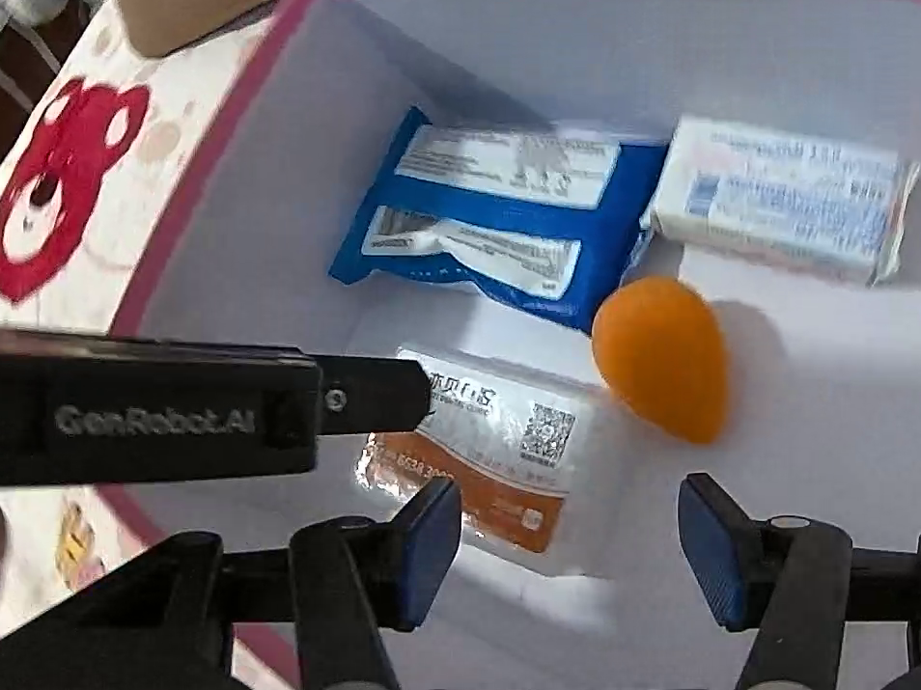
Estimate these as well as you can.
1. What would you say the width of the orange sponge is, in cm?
Roughly 4.0 cm
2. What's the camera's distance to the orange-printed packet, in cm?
Roughly 22.2 cm
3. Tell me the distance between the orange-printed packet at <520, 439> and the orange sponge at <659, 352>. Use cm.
Roughly 5.1 cm
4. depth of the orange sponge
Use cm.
Roughly 21.4 cm
